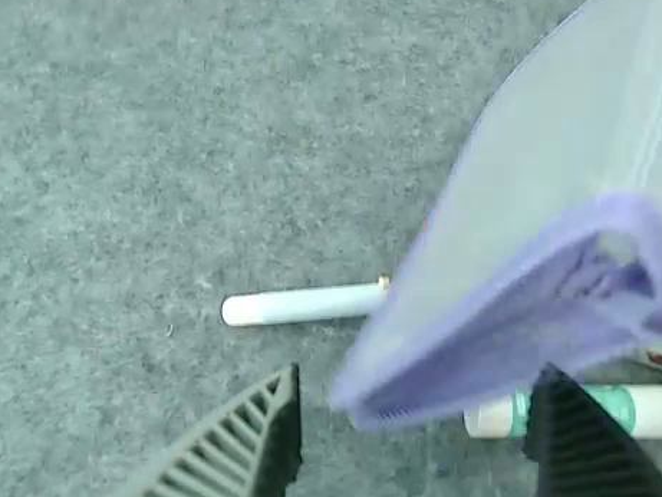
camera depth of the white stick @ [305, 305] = 25.2 centimeters
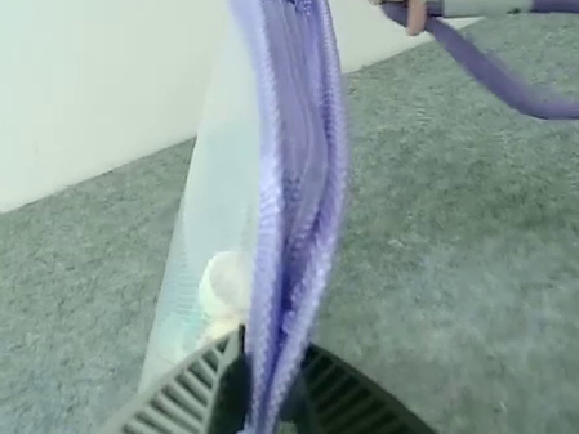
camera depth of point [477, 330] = 30.2 centimeters
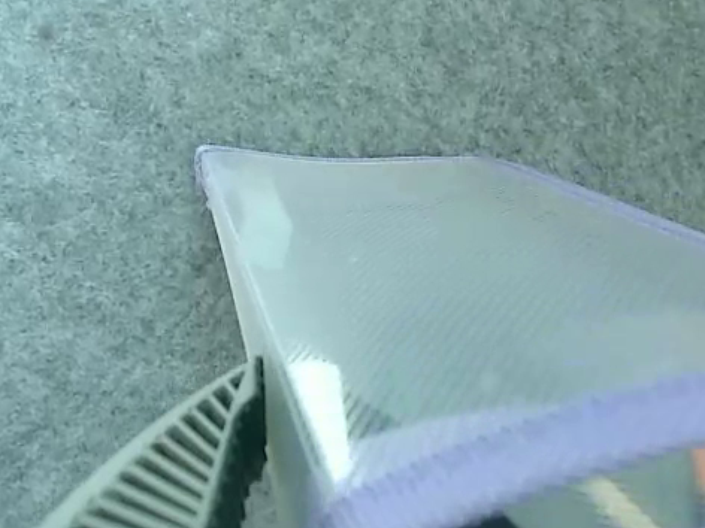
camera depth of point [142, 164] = 25.6 centimeters
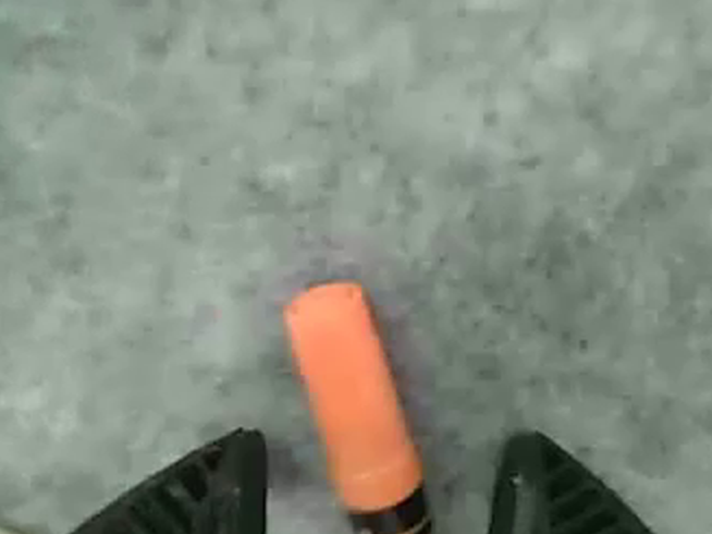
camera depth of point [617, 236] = 11.6 centimeters
